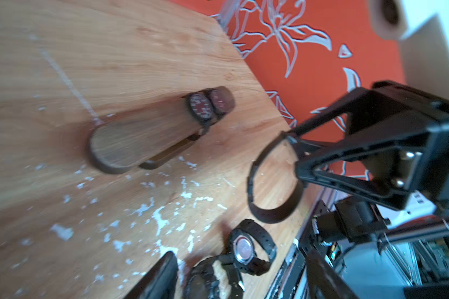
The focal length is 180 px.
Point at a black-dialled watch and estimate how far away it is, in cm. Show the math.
Location: (249, 229)
Opposite edges: (235, 264), (268, 233)
Apparent size = √((268 - 235)² + (264 - 233)²) = 45 px
Physical size ≈ 6.8 cm
Depth = focal length × physical size / apparent size = 180 × 6.8 / 45 = 27.2 cm
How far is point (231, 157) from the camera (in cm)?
39.6
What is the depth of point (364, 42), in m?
0.549
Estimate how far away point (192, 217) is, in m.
0.278
